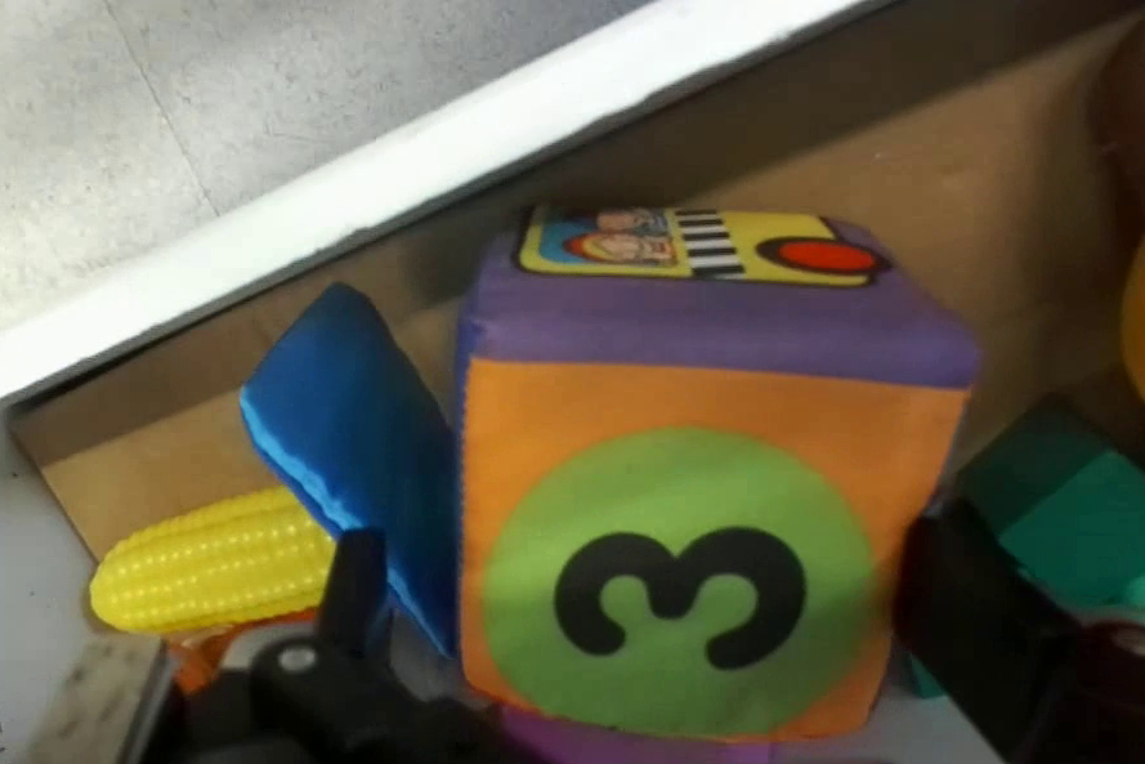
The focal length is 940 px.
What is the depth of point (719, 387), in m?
0.144
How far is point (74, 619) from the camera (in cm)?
26.3
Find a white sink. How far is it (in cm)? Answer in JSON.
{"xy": [244, 238], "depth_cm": 16.1}
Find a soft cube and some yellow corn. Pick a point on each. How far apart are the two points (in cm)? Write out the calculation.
Soft cube: pixel (679, 401), depth ≈ 14.6 cm
Yellow corn: pixel (218, 566), depth ≈ 23.8 cm
Difference across the image ≈ 10.4 cm
Depth difference = 23.8 − 14.6 = 9.2 cm
Distance = √(difference across the image² + depth difference²) = √(10.4² + 9.2²) = 13.9 cm
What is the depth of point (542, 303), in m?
0.149
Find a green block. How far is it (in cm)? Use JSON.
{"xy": [1085, 509], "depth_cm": 20.1}
